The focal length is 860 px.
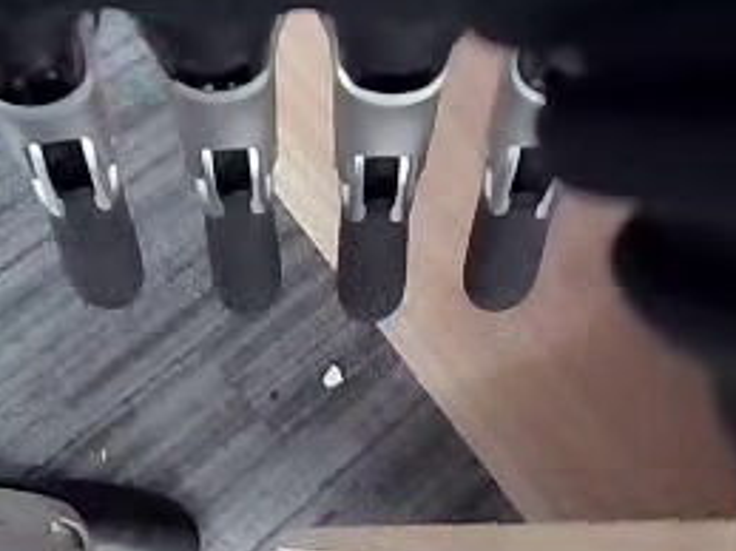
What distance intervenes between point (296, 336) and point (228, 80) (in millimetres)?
512

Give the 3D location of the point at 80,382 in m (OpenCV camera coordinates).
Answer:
(-0.200, 0.074, 0.592)

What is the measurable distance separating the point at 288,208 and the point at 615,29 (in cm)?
62.4

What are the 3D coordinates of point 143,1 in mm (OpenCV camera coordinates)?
(-21, -25, 88)

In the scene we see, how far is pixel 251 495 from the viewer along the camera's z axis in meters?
0.61

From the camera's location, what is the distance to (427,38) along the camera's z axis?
0.432 feet

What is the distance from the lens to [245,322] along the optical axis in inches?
25.31

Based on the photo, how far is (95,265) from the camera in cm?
16.9

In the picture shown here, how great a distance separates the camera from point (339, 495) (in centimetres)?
63.1

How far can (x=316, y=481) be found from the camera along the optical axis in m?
0.63

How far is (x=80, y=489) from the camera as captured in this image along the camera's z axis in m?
0.57

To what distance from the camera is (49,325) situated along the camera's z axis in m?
0.59

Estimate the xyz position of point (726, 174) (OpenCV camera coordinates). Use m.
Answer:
(0.021, -0.006, 0.054)

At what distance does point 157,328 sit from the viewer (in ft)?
2.03

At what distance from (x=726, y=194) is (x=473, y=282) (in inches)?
4.55
